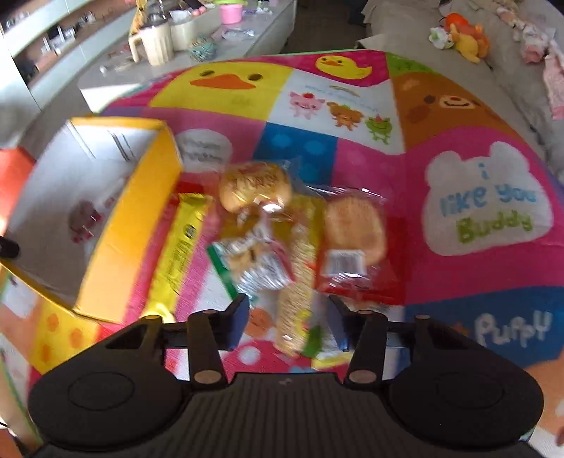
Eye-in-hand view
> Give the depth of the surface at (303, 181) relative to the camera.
28.6 centimetres
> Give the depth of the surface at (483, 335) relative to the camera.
14.5 centimetres
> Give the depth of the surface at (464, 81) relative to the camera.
64.5 centimetres
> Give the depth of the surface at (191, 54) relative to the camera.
56.9 centimetres
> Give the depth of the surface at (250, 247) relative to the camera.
21.5 centimetres
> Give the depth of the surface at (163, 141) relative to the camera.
22.0 centimetres
